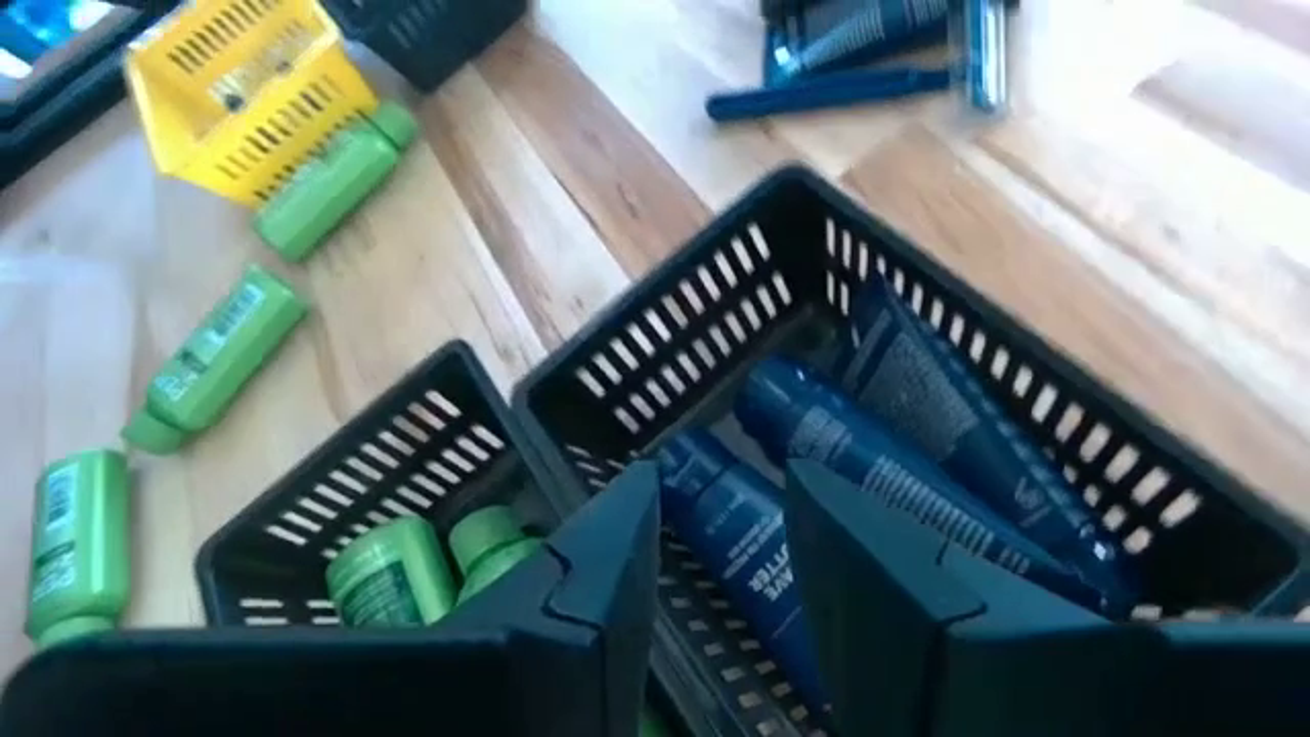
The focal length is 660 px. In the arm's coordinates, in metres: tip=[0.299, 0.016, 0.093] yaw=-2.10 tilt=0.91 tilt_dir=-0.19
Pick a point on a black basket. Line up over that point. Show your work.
Black basket: pixel (686, 328)
Going straight down, the gripper lands at: (839, 584)
Error right in the picture ≈ -0.034 m
Error up in the picture ≈ 0.075 m
Picture right, in the arm's axes = (cos(yaw), sin(yaw)) = (cos(-2.10), sin(-2.10)) = (-0.505, -0.863)
Picture up, in the arm's axes = (-sin(yaw), cos(yaw)) = (0.863, -0.505)
Move = error right × picture right + error up × picture up = -0.034 × (-0.505, -0.863) + 0.075 × (0.863, -0.505) = (0.082, -0.009) m
Target = tip + move = (0.299, 0.016) + (0.082, -0.009) = (0.381, 0.007) m
Length of the move = √(0.082² + (-0.009)²) = 0.082 m
Lined up before moving (within 0.02 m)? 0.082 ≥ 0.02, so no
